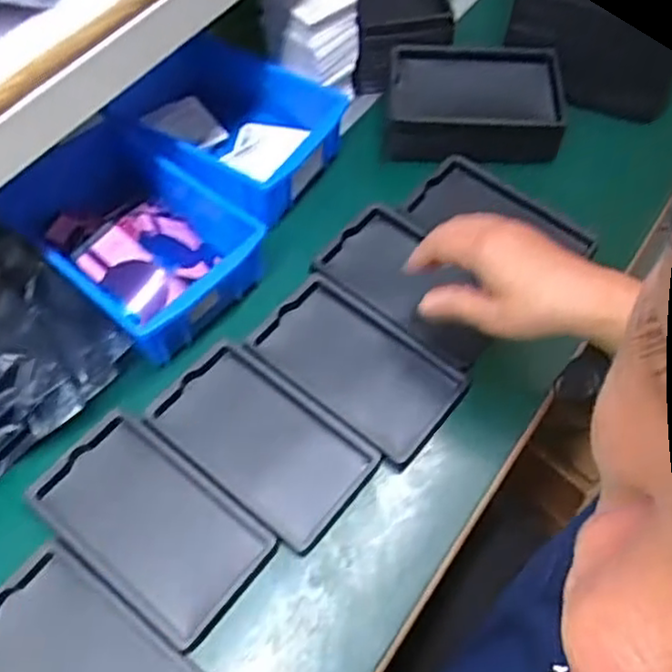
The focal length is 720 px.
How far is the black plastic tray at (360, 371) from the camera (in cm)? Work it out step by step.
Edge pixels: (282, 304), (437, 428)
Real size ~ 15.9 cm
Size in pixels = sqrt((437 - 282)**2 + (428 - 304)**2) = 198 px
Depth = focal length * real size / size in pixels = 720 * 15.9 / 198 = 57.8 cm
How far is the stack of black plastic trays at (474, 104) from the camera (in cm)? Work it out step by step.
Edge pixels: (386, 102), (565, 107)
Real size ~ 16.9 cm
Size in pixels = sqrt((565 - 386)**2 + (107 - 102)**2) = 179 px
Depth = focal length * real size / size in pixels = 720 * 16.9 / 179 = 68.0 cm
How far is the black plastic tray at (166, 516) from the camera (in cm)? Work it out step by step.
Edge pixels: (69, 450), (231, 599)
Real size ~ 15.6 cm
Size in pixels = sqrt((231 - 69)**2 + (599 - 450)**2) = 220 px
Depth = focal length * real size / size in pixels = 720 * 15.6 / 220 = 51.1 cm
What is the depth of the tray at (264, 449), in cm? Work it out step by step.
Edge pixels: (185, 373), (342, 509)
Real size ~ 15.6 cm
Size in pixels = sqrt((342 - 185)**2 + (509 - 373)**2) = 208 px
Depth = focal length * real size / size in pixels = 720 * 15.6 / 208 = 54.0 cm
